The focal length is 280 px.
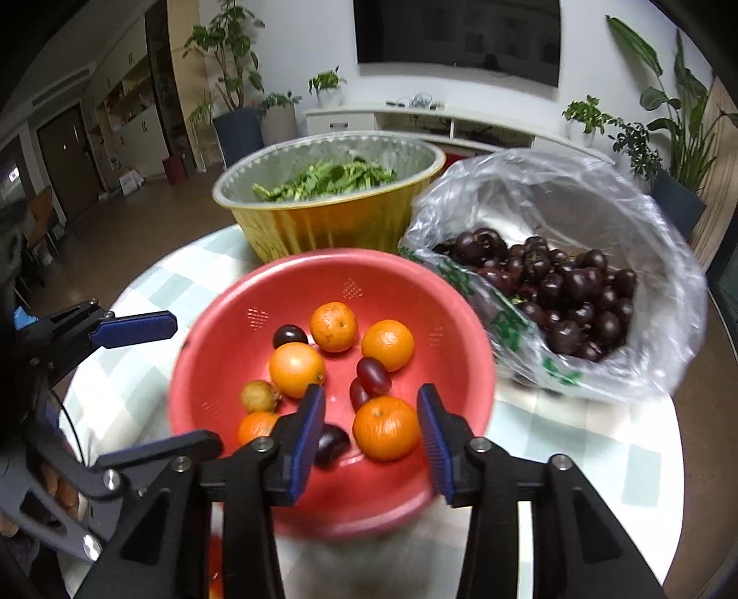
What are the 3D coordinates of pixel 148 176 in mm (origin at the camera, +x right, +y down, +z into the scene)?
(-2770, -1799, 2372)

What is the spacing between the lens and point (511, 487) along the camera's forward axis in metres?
0.058

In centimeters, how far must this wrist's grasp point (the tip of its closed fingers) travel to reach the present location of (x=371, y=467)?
5.9

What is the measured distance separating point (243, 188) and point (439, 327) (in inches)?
10.95

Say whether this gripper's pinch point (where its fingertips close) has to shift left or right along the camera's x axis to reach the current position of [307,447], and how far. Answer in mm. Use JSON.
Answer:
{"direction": "left", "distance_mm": 22}

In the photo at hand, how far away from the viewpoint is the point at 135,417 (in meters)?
0.180

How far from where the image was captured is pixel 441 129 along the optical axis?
1.546 meters

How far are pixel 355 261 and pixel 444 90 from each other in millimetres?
1927

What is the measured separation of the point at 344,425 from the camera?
18.1 cm

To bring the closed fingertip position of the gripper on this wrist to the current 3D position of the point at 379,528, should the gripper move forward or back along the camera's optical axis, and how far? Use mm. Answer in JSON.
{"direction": "back", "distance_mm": 34}

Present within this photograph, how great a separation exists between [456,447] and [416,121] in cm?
205.7

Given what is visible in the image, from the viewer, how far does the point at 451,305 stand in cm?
17.4

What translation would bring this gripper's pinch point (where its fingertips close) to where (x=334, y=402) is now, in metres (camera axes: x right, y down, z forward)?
(-0.027, 0.022, 0.064)

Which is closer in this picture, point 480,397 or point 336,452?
point 480,397

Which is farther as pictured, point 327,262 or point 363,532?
point 327,262

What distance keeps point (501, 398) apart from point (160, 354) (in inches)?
12.17

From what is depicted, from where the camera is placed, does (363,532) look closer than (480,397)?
Yes

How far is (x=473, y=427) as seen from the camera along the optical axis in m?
0.123

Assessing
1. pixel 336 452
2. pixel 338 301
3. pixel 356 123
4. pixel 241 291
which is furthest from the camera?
pixel 356 123

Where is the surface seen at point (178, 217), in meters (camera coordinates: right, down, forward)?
(-1.324, -0.709, 1.529)

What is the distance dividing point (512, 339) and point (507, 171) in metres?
0.152

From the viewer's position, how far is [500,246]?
25.2 centimetres

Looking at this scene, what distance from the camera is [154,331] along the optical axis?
0.140 m

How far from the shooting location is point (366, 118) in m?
1.447

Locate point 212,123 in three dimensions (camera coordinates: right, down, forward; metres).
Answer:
(-1.357, -1.694, 1.716)

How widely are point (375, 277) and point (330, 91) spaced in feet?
6.354

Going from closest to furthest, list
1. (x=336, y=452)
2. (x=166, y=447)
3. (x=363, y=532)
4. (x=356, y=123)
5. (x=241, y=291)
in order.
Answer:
(x=166, y=447), (x=363, y=532), (x=336, y=452), (x=241, y=291), (x=356, y=123)
